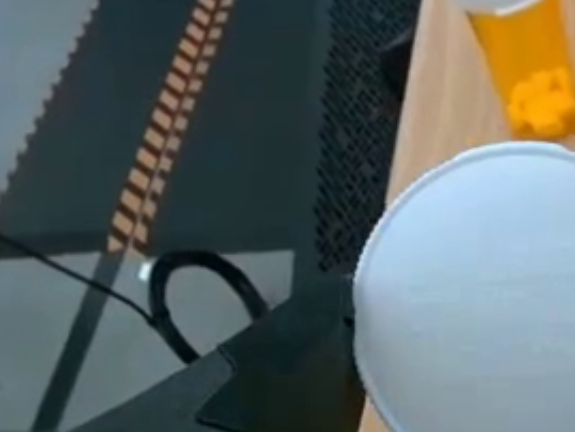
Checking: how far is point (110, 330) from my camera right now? 1682 mm
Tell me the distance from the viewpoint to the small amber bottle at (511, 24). 153 mm
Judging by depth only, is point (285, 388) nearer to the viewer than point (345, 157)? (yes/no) yes
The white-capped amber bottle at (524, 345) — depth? 87 mm
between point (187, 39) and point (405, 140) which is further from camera point (187, 39)
